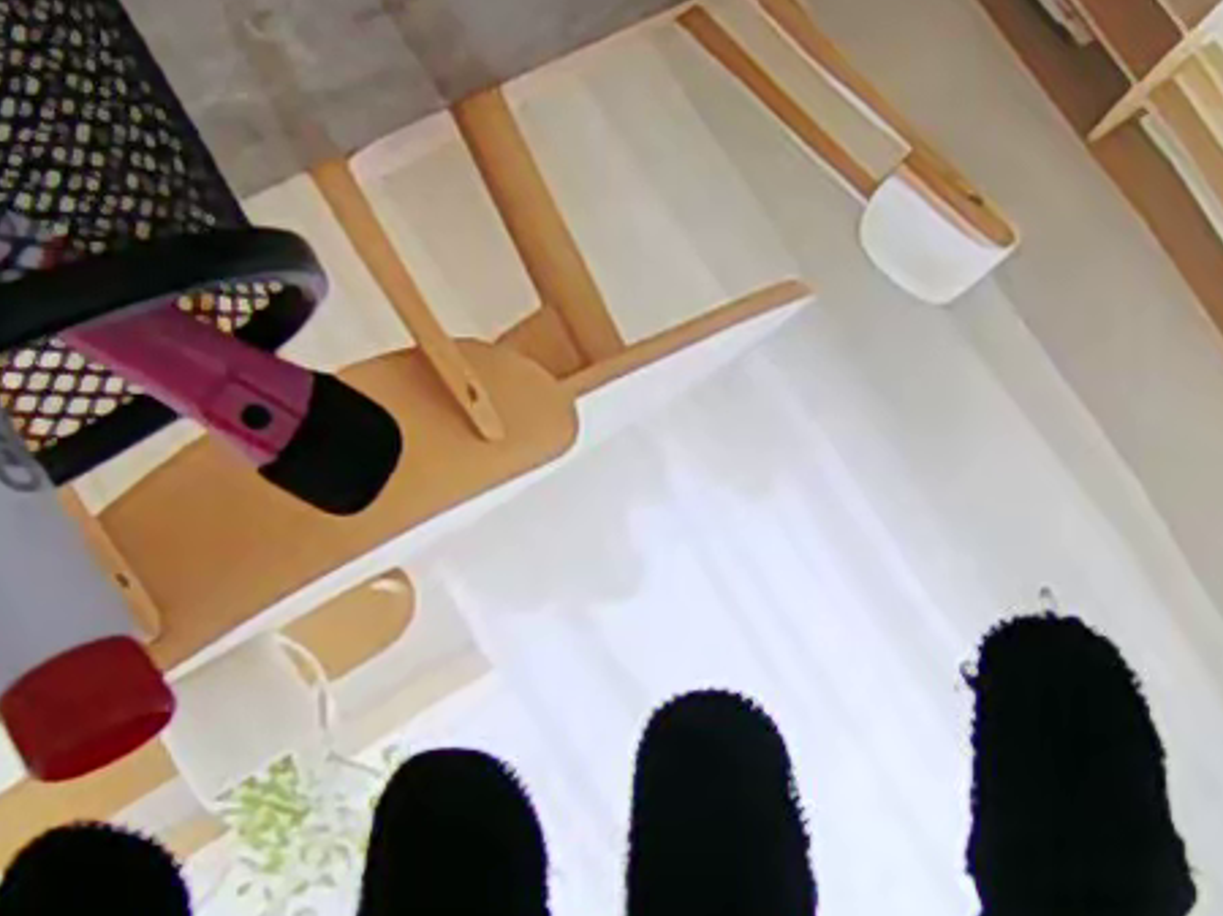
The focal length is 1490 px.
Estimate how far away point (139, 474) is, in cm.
44.3
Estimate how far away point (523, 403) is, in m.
0.467
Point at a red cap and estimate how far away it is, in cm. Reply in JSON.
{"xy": [80, 708], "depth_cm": 12.7}
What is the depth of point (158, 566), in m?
0.436
